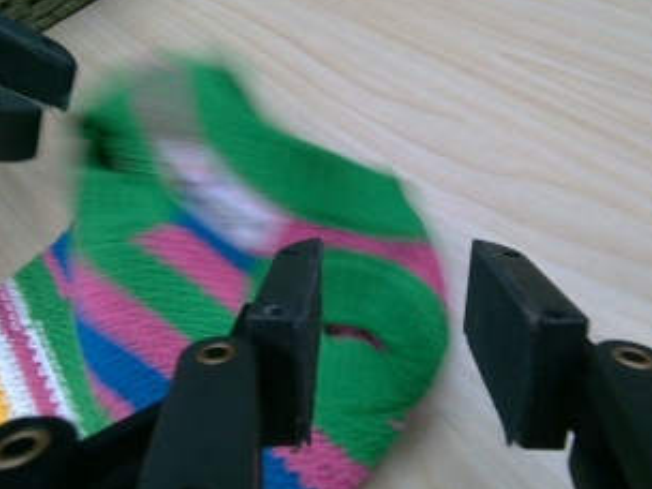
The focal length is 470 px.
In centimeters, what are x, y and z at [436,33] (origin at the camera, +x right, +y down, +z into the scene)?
(5.7, -10.9, 23.7)

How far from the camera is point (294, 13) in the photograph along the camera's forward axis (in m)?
0.268

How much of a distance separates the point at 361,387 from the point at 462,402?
3.3 cm

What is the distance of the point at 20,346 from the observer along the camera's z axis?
180 millimetres

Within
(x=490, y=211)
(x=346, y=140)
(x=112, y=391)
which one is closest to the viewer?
(x=112, y=391)

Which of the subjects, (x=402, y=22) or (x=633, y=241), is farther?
(x=402, y=22)

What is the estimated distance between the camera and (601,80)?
0.200 meters

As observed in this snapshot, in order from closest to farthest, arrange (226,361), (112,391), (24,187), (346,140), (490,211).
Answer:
(226,361) → (112,391) → (490,211) → (346,140) → (24,187)

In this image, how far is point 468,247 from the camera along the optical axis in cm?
17.2

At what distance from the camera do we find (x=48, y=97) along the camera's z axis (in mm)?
173

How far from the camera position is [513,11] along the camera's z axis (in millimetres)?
233

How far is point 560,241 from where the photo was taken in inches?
6.53

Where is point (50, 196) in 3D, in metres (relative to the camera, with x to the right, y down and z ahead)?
(-0.133, -0.023, 0.231)

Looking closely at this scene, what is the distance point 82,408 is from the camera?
6.40 inches

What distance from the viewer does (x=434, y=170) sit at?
19.3 cm

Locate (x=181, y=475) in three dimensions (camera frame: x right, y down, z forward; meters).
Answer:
(-0.015, 0.024, 0.049)

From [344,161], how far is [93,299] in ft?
0.362

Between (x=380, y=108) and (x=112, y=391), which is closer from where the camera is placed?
(x=112, y=391)

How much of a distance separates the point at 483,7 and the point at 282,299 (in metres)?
0.229

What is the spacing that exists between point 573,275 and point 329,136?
0.389 feet

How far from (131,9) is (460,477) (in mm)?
321

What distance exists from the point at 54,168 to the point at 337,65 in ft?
0.500
